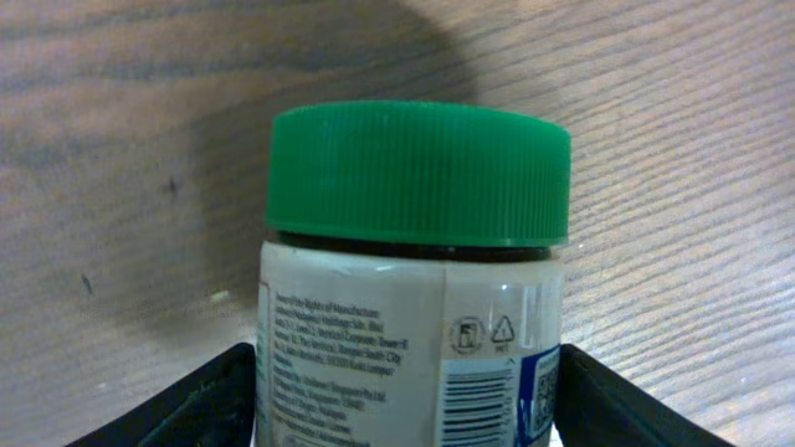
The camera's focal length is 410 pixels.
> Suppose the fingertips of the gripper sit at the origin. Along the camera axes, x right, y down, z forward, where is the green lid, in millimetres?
(3, -42, -30)
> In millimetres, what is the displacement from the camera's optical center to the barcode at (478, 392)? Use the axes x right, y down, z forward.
(13, 29, 68)
